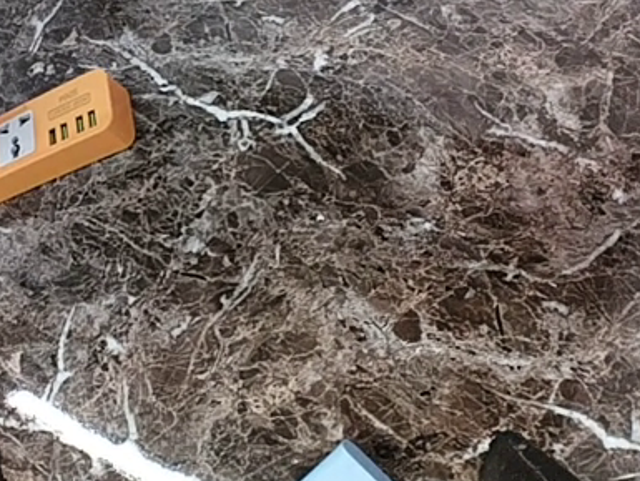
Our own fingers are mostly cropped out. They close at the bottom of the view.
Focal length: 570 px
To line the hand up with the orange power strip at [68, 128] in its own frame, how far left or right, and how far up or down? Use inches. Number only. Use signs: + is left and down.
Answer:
(4.4, 1.4)
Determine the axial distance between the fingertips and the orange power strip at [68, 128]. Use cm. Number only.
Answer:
27.4
